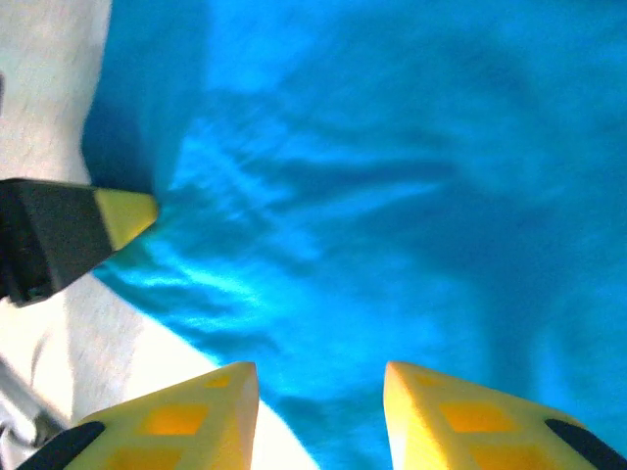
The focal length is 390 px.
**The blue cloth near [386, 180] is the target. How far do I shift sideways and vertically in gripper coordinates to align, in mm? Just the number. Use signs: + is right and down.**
(28, -22)

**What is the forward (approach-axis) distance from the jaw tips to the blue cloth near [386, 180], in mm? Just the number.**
88

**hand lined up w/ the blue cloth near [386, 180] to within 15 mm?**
no

